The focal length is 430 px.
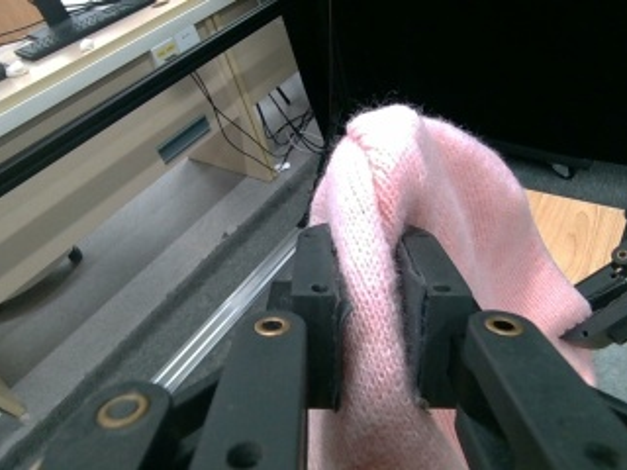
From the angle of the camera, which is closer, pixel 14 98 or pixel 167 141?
pixel 14 98

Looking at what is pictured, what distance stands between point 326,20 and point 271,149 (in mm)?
751

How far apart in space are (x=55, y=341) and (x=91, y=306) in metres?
0.152

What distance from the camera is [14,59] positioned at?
1.201 meters

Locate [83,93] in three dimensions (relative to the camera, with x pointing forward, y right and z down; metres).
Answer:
(1.103, -0.600, -0.370)

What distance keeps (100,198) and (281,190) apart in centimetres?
67.6

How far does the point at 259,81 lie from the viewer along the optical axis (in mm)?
1584

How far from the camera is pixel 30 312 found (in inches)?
60.75

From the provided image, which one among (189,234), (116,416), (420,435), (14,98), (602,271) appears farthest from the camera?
(189,234)

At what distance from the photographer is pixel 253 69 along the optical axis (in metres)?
1.544

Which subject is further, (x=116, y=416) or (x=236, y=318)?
(x=236, y=318)

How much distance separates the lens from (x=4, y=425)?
118.6 cm

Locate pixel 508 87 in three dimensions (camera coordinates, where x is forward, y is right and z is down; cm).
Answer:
(130.5, 60.6, -46.0)

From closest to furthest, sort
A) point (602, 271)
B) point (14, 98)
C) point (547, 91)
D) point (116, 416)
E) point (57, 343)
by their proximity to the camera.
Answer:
point (116, 416) < point (602, 271) < point (14, 98) < point (547, 91) < point (57, 343)

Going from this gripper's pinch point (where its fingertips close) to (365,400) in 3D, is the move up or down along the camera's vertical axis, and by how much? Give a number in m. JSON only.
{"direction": "down", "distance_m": 0.026}

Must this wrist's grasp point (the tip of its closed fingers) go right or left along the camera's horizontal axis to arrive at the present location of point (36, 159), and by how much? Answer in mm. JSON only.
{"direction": "left", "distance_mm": 526}

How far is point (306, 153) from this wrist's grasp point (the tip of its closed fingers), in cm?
178.1

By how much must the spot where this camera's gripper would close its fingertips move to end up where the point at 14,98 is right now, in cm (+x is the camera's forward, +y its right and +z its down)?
(88.7, -71.7, -32.8)

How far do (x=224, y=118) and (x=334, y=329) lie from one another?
5.051 ft

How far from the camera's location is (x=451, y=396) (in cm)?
8.0

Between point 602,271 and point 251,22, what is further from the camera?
point 251,22

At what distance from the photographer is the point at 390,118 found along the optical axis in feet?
0.387

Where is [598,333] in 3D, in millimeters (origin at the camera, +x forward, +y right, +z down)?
(196, 134, 46)

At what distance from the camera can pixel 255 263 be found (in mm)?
1448

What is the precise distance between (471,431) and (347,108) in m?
1.437

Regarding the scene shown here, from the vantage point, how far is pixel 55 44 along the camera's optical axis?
120.4 cm

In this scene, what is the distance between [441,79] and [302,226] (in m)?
0.691
